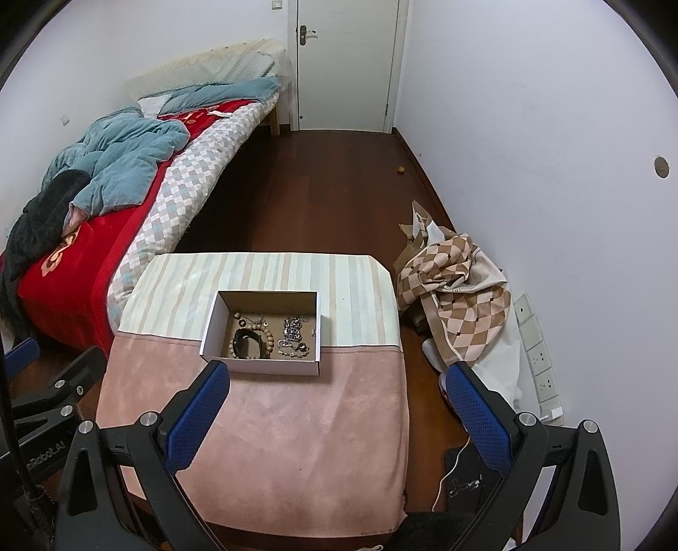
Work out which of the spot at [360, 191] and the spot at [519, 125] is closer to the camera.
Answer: I'd say the spot at [519, 125].
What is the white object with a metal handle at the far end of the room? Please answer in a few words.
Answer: A white door
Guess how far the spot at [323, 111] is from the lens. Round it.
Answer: 192 centimetres, roughly.
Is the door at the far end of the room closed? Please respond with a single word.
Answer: Yes
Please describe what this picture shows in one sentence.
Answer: The picture shows a narrow room with a dark wooden floor and an unmade bed on the left, where a robotic gripper with blue pads is positioned before a cloth-covered surface holding an open box of jewellery.
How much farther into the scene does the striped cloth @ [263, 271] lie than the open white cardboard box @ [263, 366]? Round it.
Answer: That's about 16 centimetres.
